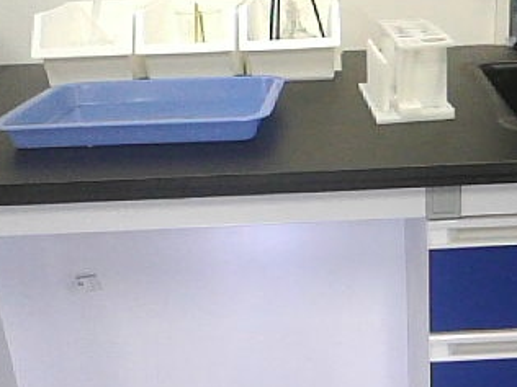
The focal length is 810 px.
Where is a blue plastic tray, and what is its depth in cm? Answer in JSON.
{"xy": [231, 100], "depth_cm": 114.7}
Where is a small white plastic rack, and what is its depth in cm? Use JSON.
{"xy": [406, 88], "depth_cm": 103.1}
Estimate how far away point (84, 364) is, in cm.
135.9
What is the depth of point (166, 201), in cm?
86.0
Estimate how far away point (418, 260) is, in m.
1.00
